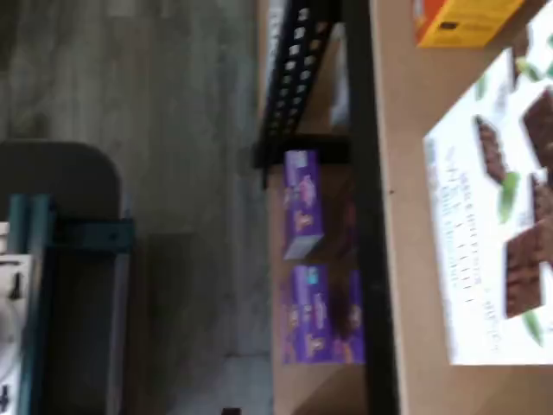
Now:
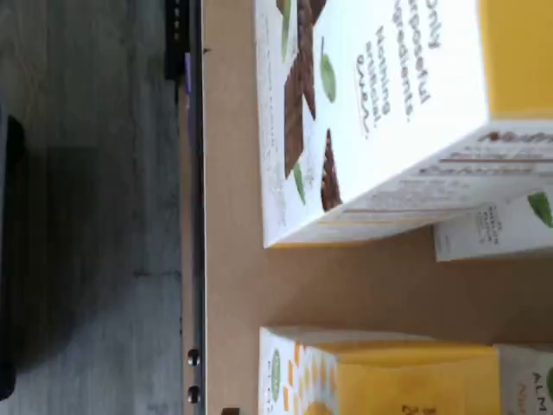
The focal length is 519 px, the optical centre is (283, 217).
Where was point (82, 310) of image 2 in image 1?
[177, 390]
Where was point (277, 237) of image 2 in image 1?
[483, 361]
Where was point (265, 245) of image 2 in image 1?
[454, 363]
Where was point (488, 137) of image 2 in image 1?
out of view
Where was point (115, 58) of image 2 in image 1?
[209, 152]
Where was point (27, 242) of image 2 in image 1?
[129, 323]
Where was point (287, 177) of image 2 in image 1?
[510, 317]
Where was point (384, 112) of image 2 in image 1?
out of view
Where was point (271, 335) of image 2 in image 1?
out of view
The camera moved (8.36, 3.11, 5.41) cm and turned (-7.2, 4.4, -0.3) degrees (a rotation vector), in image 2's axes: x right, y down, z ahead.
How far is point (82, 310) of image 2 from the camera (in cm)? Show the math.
In image 1: (177, 390)
Lens distortion: small
Without the rotation = (177, 390) rotated by (7.2, -4.4, 0.3) degrees = (138, 322)
Shift in x = 138 - 82 = 56 px
Pixels from centre = 138 - 283 = -145 px
Depth = (focal length * move right - pixels from centre * move ahead) / shift = (519 * 8.36 - (-145) * 5.41) / 56 = (4338.84 - (-784.45)) / 56 = 5123.29 / 56 = 91.5 cm
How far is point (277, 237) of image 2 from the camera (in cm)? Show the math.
In image 1: (483, 361)
Lens distortion: small
Without the rotation = (483, 361) rotated by (7.2, -4.4, 0.3) degrees = (433, 291)
Shift in x = 433 - 277 = 156 px
Pixels from centre = 433 - 283 = 150 px
Depth = (focal length * move right - pixels from centre * move ahead) / shift = (519 * 8.36 - 150 * 5.41) / 156 = (4338.84 - 811.5) / 156 = 3527.34 / 156 = 22.6 cm
